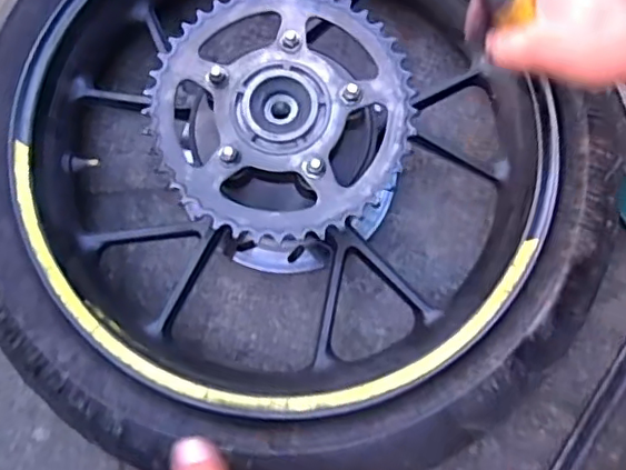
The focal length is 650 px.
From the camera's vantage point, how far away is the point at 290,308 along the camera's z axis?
63.4 centimetres

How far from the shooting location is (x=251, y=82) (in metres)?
0.489

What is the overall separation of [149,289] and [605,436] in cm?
44.3

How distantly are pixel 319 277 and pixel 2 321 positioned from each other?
28.1 centimetres

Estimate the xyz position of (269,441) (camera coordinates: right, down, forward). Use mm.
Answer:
(-33, 151, 495)

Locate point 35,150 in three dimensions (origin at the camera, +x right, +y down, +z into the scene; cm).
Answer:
(-24.1, -7.4, 54.8)

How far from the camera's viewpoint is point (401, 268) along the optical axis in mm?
638

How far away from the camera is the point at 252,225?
47.3 centimetres

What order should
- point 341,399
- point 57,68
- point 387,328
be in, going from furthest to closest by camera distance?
point 387,328 > point 57,68 > point 341,399

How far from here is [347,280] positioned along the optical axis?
640mm

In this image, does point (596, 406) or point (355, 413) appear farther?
point (596, 406)

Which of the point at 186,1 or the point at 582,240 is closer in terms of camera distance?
the point at 582,240

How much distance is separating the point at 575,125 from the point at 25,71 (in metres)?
0.471

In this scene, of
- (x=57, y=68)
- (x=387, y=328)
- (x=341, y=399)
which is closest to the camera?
(x=341, y=399)

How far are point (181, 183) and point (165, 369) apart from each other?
14.4 cm

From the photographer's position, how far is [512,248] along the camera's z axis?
53.5 centimetres

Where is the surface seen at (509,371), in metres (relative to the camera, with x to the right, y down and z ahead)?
(0.148, 0.102, 0.507)

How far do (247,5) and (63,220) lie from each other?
0.242 meters

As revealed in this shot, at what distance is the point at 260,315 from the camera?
0.632m

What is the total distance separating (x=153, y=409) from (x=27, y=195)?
20.2 centimetres

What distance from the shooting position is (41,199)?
21.34 inches

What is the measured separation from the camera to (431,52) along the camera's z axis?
687 millimetres

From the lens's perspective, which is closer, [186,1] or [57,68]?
[57,68]
